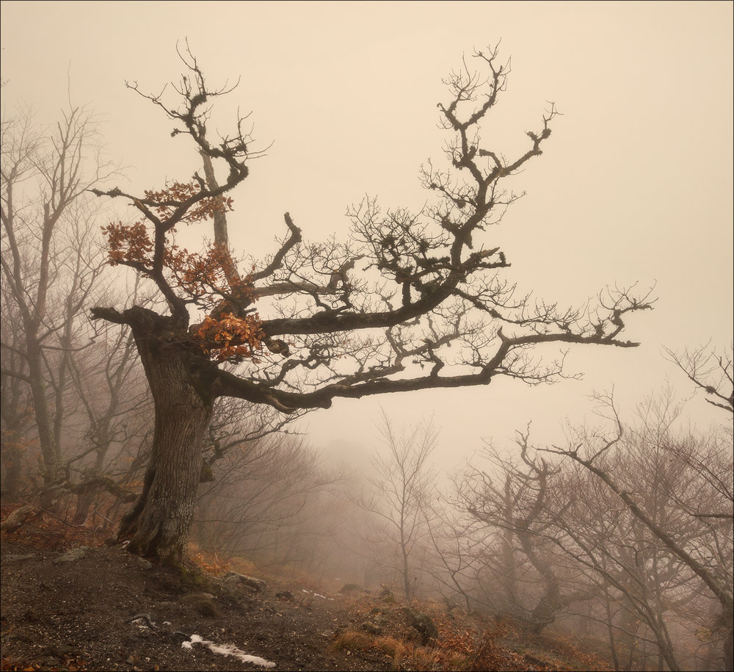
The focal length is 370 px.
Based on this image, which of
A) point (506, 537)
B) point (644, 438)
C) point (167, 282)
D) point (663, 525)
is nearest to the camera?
point (167, 282)

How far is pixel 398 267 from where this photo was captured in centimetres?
723

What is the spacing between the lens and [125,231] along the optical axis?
7691 mm

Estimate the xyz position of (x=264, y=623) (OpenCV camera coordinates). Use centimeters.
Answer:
(-172, 482, 622)

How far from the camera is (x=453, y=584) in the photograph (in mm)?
28312

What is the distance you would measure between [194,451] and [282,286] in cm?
414

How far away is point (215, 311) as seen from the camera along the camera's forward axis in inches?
327

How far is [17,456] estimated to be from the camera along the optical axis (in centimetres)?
1262

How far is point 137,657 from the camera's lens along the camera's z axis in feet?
13.8

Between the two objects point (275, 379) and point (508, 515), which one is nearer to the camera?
point (275, 379)

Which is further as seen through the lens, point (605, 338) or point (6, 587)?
point (605, 338)

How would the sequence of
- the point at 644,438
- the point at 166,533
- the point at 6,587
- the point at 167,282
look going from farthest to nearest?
the point at 644,438
the point at 167,282
the point at 166,533
the point at 6,587

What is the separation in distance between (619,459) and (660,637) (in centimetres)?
1070

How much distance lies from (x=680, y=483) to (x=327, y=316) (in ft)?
57.3

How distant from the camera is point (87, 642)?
13.9 ft

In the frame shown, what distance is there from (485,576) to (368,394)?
22454 mm

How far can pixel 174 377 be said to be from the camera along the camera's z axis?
25.8ft

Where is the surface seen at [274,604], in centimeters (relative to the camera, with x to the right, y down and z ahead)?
(-203, 585, 809)

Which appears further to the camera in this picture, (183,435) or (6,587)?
(183,435)

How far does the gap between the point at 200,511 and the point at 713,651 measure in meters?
23.7

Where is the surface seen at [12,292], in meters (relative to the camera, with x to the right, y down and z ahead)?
(-12.88, -1.57, 13.48)

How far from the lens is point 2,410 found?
15461 mm

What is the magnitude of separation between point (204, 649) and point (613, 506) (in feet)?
50.9
